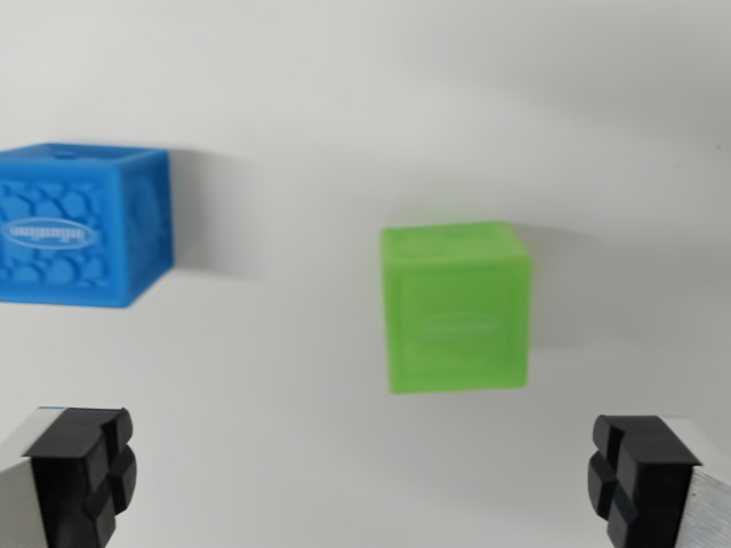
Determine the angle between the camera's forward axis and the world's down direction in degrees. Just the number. 17
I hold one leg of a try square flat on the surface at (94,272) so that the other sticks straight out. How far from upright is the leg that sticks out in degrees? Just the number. 0
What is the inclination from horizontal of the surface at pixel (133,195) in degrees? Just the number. 89
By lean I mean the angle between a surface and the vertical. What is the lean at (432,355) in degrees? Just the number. 90
